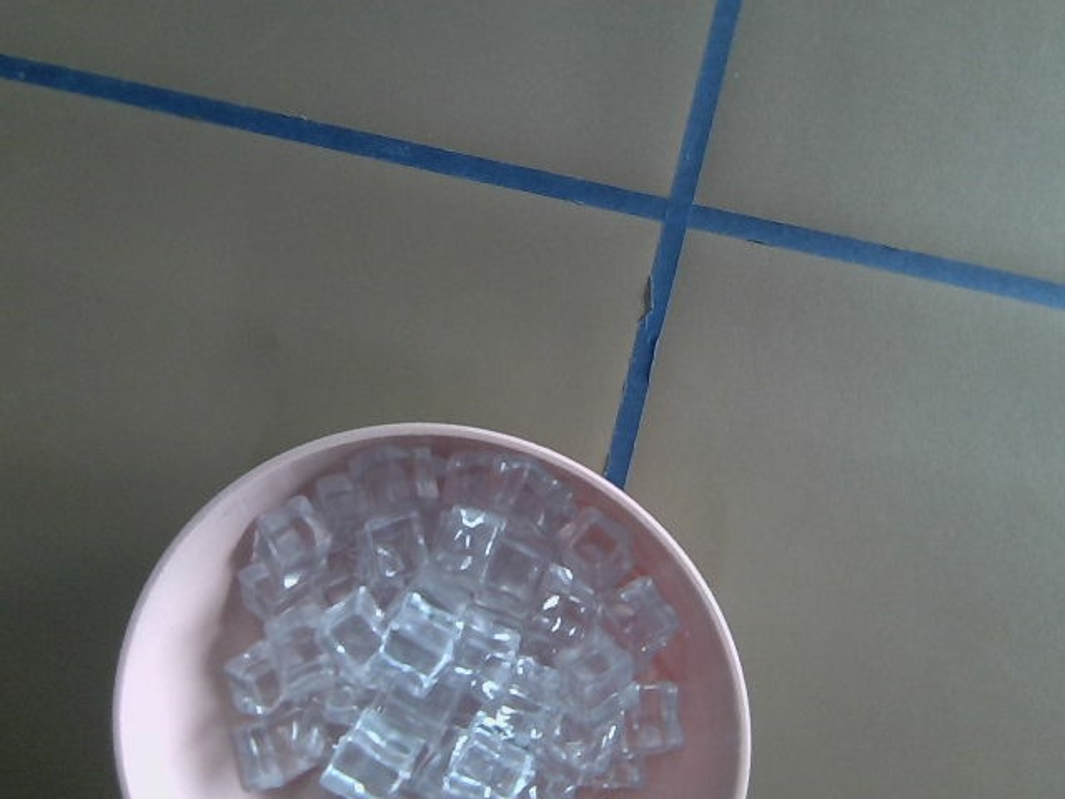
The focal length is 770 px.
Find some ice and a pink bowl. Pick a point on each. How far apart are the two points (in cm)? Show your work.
Ice: pixel (596, 545), depth ≈ 27.8 cm
Pink bowl: pixel (190, 623), depth ≈ 27.4 cm
Gap in the image plane ≈ 14.8 cm
Depth gap = 27.8 - 27.4 = 0.4 cm
Total distance = √(gap in the image plane² + depth gap²) = √(14.8² + 0.4²) = 14.8 cm
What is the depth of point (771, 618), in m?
0.333
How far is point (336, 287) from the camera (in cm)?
33.3
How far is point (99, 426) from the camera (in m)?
0.342
